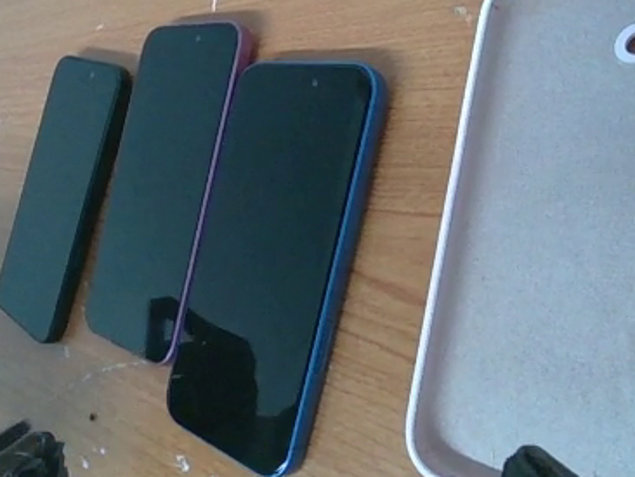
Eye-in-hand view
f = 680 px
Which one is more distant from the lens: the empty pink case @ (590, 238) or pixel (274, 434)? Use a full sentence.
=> Given the empty pink case @ (590, 238) and pixel (274, 434), the farther one from the lens is pixel (274, 434).
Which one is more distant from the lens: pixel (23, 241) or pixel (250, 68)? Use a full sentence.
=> Given pixel (23, 241) and pixel (250, 68), the farther one from the lens is pixel (23, 241).
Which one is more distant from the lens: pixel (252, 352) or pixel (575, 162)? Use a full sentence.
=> Given pixel (252, 352) and pixel (575, 162), the farther one from the lens is pixel (252, 352).
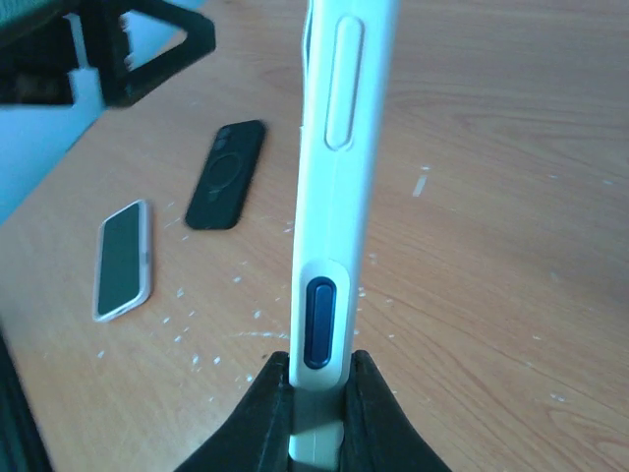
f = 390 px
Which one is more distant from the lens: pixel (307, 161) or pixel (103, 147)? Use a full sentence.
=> Given pixel (307, 161) and pixel (103, 147), the farther one from the lens is pixel (103, 147).
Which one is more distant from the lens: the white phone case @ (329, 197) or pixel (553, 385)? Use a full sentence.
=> Given the white phone case @ (329, 197) and pixel (553, 385), the farther one from the lens is pixel (553, 385).
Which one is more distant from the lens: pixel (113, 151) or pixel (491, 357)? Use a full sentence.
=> Given pixel (113, 151) and pixel (491, 357), the farther one from the lens is pixel (113, 151).
